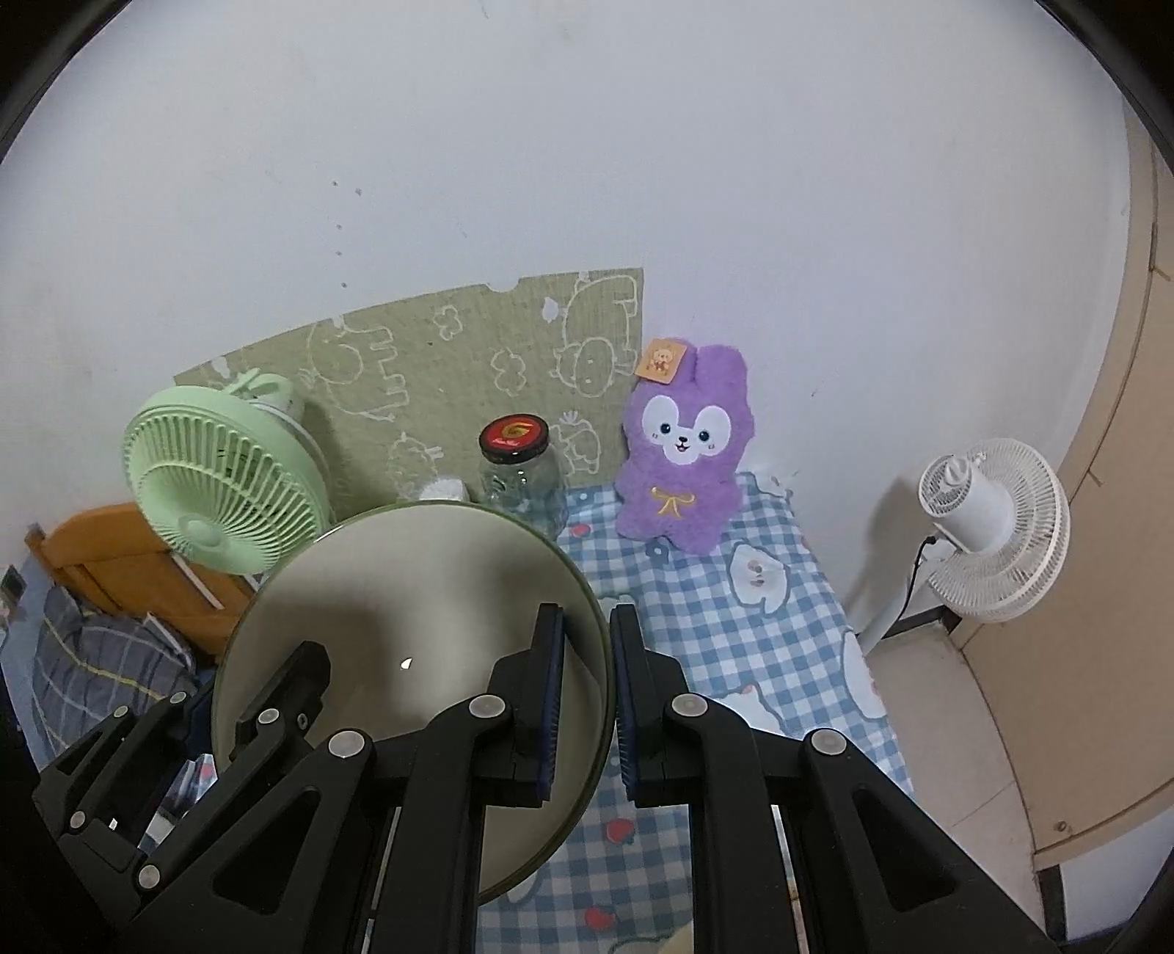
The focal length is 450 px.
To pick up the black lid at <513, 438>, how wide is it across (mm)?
Roughly 71 mm.
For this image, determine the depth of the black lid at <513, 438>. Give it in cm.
Around 43.6 cm.
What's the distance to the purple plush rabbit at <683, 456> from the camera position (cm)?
About 43.6 cm.
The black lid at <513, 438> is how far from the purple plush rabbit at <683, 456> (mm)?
Around 167 mm, point to point.
